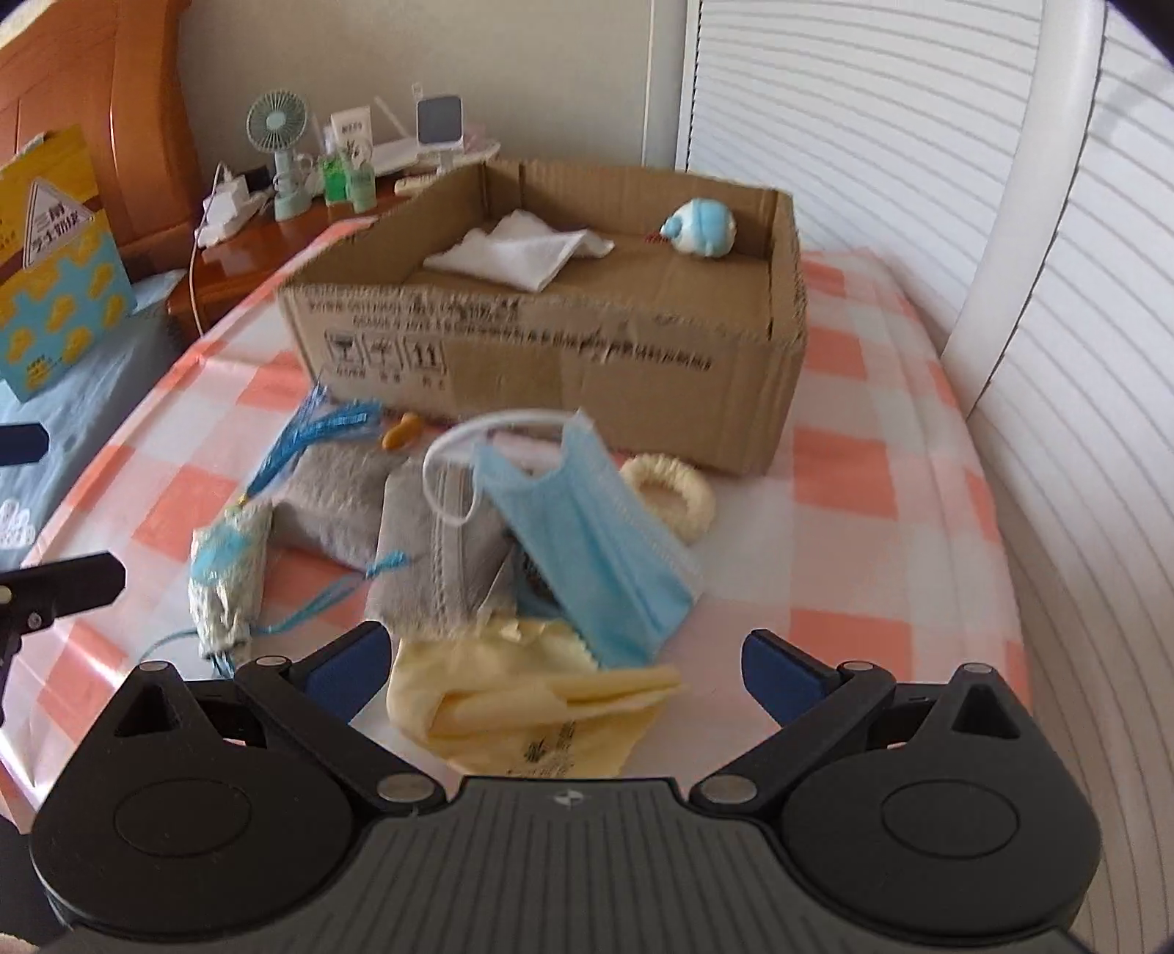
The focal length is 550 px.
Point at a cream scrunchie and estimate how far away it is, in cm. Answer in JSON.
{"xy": [672, 496], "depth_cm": 24.4}
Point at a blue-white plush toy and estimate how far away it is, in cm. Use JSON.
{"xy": [701, 230], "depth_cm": 34.6}
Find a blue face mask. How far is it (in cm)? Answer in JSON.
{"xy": [588, 536], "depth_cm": 15.8}
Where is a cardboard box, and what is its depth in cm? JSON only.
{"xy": [558, 353], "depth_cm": 22.3}
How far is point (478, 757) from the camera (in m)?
0.157
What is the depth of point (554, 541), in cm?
15.1
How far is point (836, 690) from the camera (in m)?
0.078
